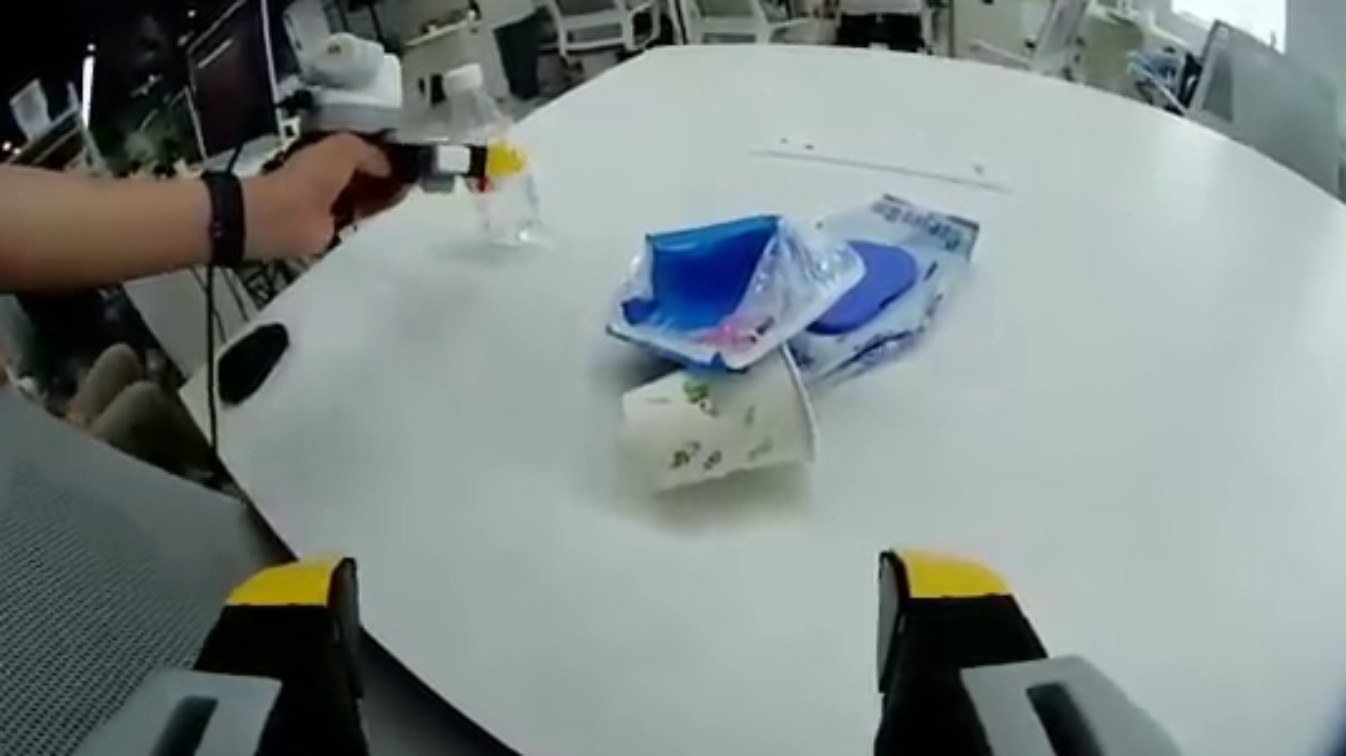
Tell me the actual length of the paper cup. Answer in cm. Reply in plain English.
At full length, the paper cup measures close to 8.3 centimetres.
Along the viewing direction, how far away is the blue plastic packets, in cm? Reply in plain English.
The blue plastic packets lie at roughly 22.3 centimetres from the camera.
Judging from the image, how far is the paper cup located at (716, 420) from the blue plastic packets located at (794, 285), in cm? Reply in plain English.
The Euclidean distance from the paper cup to the blue plastic packets measures 6.9 centimetres.
